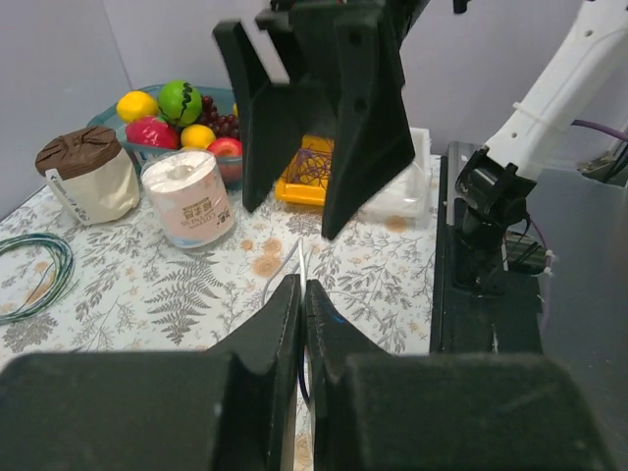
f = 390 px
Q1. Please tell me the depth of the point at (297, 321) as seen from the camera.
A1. 10 cm

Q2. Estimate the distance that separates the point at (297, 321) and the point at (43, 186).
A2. 80 cm

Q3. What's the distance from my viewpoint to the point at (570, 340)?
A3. 47 cm

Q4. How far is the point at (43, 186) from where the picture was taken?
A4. 72 cm

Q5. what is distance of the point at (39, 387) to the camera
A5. 3 cm

